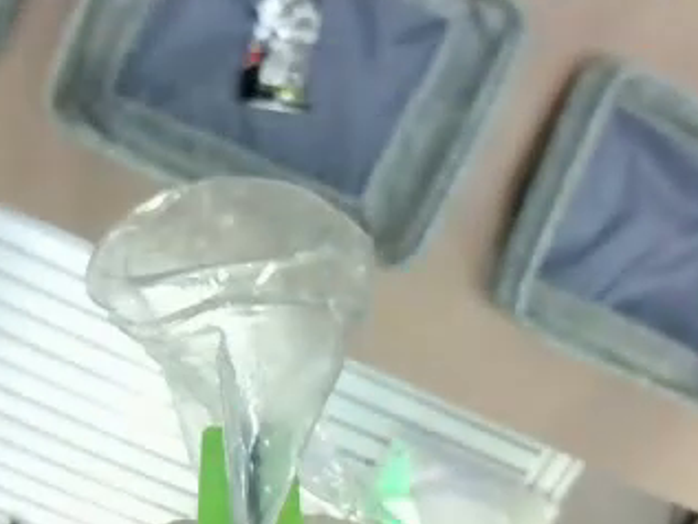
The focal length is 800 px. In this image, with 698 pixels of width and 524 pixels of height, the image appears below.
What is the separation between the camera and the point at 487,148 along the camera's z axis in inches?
25.22

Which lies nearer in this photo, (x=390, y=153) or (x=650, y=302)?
(x=390, y=153)

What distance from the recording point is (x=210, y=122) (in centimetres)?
59.4

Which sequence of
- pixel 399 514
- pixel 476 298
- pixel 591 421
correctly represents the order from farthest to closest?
pixel 399 514
pixel 591 421
pixel 476 298

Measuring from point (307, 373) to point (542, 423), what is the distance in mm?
626

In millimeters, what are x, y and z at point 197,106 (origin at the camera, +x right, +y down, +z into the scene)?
(-112, -117, 590)

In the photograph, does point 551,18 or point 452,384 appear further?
point 452,384

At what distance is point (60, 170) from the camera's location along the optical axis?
1.936 ft

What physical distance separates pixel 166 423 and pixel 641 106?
55.8 centimetres

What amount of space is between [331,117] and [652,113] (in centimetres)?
26.9

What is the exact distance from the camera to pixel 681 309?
70.4 centimetres

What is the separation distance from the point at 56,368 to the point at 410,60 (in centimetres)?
46.9

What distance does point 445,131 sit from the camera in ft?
1.960

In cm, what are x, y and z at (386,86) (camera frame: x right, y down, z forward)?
(3.0, -13.3, 60.7)

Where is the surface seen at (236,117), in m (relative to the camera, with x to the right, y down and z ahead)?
(-0.083, -0.109, 0.597)

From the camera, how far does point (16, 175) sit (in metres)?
0.585

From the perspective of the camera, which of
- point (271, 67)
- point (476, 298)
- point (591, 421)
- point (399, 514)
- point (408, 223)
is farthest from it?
point (399, 514)

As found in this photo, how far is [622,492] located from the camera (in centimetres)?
186.9

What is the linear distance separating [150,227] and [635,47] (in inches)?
22.93

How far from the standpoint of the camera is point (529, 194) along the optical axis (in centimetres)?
61.5

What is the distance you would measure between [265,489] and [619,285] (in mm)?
616

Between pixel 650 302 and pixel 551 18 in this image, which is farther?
pixel 650 302

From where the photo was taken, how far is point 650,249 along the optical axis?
68.1 cm
